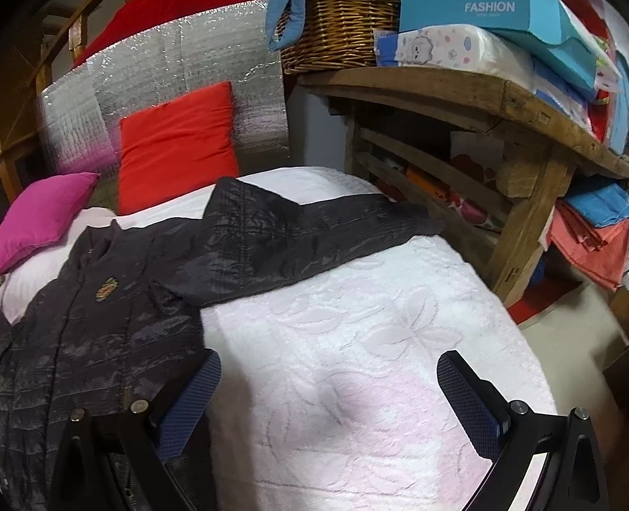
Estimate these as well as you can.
I'd like the distance from the camera to the wooden shelf seen at [513, 115]. Reply in plain English.
That's 16.0 cm.

I need the actual distance from the spot at pixel [175, 361] to the wooden shelf seen at [513, 115], not the on-screen one. Reply in plain English.
The distance is about 39.8 cm.

Let me check the distance from the jacket seen at [110, 314] to the spot at pixel [358, 62]. Reply in plain English.
Looks like 62.2 cm.

Quick one: depth of the spot at pixel [535, 361]? Reply in plain English.
Looks like 19.7 cm.

Tell me the distance between the camera and the jacket seen at [110, 314]. Reply in plain English.
It's roughly 26.1 cm from the lens.

How do the spot at pixel [175, 361] and the spot at pixel [410, 134] compare, which is closer to the camera? Reply in plain English.
That would be the spot at pixel [175, 361].

What's the distance from my viewpoint to the spot at pixel [324, 405]? Reply in plain English.
It's 19.7 cm away.

